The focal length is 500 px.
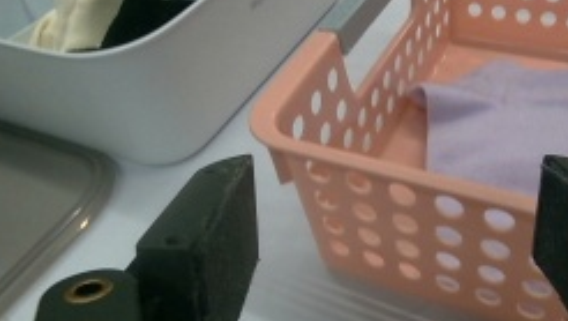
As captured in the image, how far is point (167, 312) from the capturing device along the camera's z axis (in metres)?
0.072

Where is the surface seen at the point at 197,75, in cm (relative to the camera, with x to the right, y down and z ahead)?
(-4.3, -4.4, 26.5)

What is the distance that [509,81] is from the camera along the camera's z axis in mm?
257

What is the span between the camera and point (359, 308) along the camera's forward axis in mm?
203

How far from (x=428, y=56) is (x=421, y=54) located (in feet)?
0.033

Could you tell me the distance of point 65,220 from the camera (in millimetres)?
270

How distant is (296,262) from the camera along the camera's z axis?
0.226 meters

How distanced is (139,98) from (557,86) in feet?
0.684

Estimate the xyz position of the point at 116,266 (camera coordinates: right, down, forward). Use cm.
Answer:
(-7.7, 5.0, 24.8)

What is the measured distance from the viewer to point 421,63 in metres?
0.281

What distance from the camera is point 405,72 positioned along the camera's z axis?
26.3 centimetres

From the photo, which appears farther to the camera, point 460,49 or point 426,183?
point 460,49

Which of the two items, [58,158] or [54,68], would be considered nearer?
[54,68]

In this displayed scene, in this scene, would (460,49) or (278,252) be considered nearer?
(278,252)

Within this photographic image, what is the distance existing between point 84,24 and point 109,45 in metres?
0.033

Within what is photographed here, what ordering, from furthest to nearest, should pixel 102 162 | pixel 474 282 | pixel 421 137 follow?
pixel 102 162 → pixel 421 137 → pixel 474 282

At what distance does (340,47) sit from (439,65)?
0.407 feet

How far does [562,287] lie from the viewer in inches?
3.24

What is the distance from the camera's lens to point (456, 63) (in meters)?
0.302

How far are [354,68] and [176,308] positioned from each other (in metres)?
0.270

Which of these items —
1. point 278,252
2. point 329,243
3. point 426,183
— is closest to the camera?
point 426,183

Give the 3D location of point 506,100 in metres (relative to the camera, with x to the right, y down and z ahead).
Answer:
(0.116, -0.031, 0.247)

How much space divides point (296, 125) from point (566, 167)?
0.133 metres
